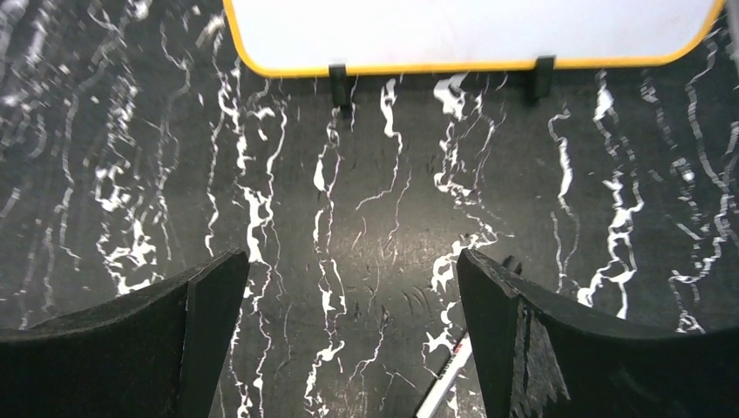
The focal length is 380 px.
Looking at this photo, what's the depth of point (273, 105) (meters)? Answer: Roughly 0.329m.
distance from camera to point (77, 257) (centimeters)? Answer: Roughly 31.3cm.
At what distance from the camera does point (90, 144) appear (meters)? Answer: Roughly 0.334m.
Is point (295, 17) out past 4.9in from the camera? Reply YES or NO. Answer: YES.
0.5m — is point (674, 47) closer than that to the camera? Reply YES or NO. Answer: YES.
